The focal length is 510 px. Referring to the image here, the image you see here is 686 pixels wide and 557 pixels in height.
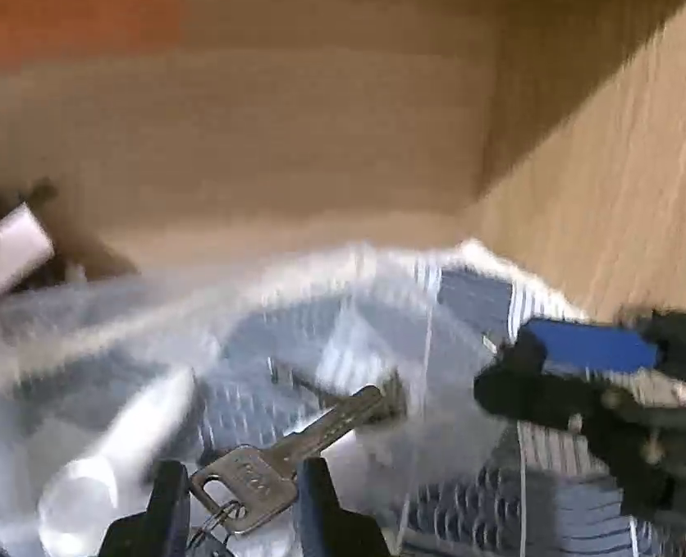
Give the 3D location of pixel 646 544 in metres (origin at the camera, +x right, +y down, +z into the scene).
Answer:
(0.193, 0.146, 0.232)

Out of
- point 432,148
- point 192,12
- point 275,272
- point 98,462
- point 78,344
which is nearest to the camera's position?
point 98,462

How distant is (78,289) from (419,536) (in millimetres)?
236

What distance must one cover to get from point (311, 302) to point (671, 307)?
30.8 centimetres

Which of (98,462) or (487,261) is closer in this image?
(98,462)

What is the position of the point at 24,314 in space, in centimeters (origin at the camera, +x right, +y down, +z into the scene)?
(-18.2, 1.7, 24.9)

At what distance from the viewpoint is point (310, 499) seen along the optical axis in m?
0.103

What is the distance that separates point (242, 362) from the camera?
338mm

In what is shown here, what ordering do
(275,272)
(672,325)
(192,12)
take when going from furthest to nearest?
1. (275,272)
2. (192,12)
3. (672,325)

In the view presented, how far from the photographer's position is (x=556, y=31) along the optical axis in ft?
1.321

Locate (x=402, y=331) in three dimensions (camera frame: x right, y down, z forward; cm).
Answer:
(4.0, 3.4, 33.1)

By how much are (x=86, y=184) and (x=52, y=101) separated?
0.237 feet

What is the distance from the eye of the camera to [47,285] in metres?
0.305

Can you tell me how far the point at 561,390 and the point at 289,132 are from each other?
0.328m

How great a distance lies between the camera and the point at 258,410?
0.983 ft

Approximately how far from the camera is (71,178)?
333mm

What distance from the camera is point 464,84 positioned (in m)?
0.471

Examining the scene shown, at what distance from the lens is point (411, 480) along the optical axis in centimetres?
24.8

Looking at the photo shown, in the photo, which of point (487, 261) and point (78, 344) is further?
point (487, 261)

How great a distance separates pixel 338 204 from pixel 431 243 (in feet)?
0.427

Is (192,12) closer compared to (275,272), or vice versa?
(192,12)

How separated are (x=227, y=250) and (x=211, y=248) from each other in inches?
0.60

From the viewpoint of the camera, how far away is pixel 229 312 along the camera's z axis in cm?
37.5
